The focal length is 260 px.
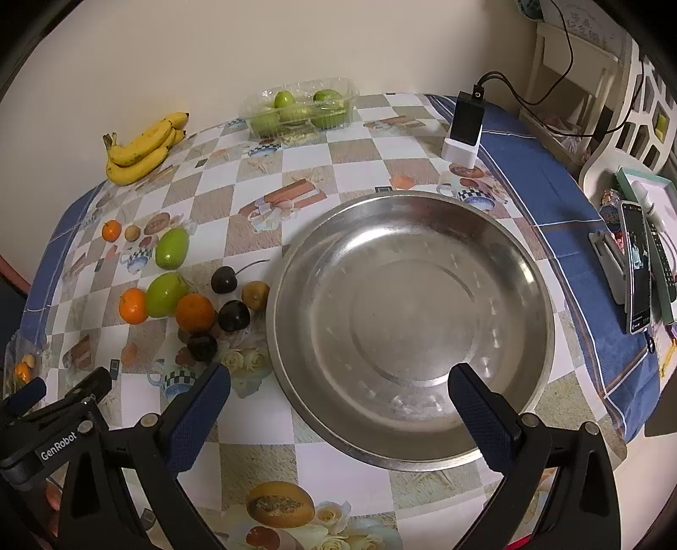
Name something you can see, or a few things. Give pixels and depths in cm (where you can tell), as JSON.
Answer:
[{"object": "bowl", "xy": [411, 296], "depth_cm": 21.8}, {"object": "phone", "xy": [637, 267]}, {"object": "charger", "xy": [464, 127], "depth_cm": 25.7}, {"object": "brown fruit", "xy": [255, 295], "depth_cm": 20.8}]

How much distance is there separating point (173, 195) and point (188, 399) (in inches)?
14.73

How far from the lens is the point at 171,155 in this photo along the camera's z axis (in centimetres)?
40.5

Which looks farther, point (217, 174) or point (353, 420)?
point (217, 174)

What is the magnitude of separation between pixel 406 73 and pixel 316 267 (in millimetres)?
481

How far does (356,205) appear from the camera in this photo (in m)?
0.23

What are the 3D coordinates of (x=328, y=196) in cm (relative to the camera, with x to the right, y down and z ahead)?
(-1.0, -10.7, 28.1)

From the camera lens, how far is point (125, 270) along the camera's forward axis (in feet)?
0.89

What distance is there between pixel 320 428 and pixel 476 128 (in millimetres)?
365

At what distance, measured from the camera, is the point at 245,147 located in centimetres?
35.8

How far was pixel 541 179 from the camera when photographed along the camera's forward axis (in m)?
0.28

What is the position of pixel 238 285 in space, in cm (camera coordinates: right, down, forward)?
(-9.6, -0.5, 24.0)

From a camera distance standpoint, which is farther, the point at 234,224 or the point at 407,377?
the point at 234,224

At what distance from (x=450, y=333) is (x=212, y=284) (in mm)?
221

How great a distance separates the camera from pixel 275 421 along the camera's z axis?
18.0 cm

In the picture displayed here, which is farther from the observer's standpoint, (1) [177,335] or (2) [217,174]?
(2) [217,174]

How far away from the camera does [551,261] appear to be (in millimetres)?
218

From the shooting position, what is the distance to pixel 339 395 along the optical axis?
0.18 metres
